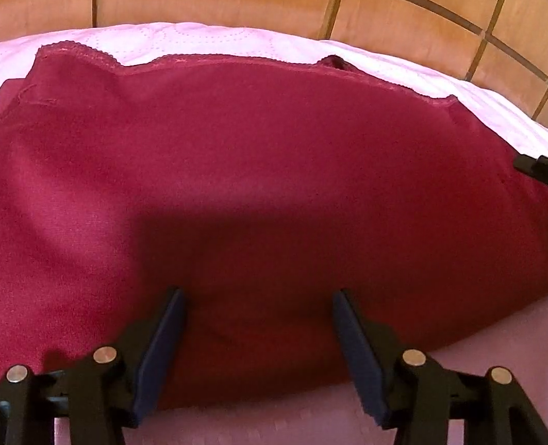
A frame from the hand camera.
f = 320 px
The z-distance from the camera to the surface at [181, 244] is 12.9 cm.
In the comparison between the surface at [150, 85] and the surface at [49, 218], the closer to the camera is the surface at [49, 218].
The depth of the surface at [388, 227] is 16.4 cm.
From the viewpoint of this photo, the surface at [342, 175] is 17.6 cm away.
